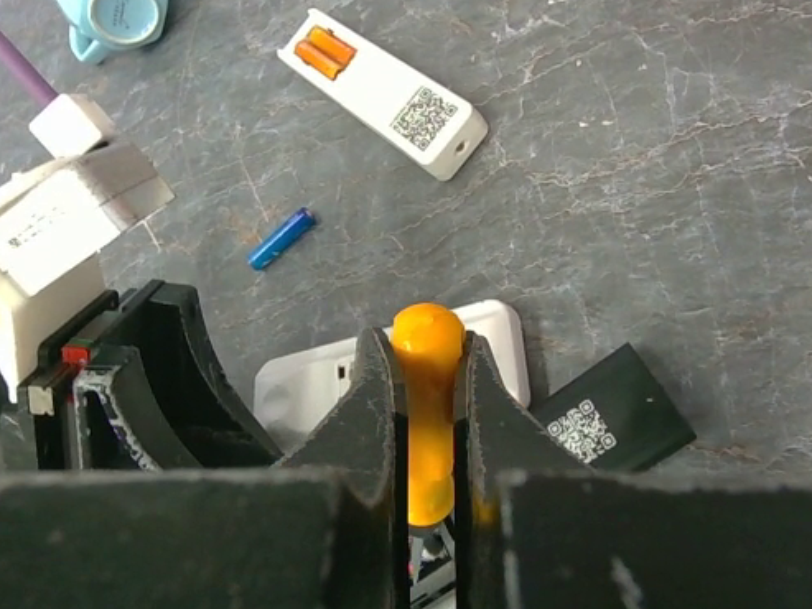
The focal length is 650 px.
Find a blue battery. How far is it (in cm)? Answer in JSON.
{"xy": [302, 221], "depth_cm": 33.5}
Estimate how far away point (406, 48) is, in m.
0.350
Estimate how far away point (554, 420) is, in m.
0.232
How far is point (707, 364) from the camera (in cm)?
22.4
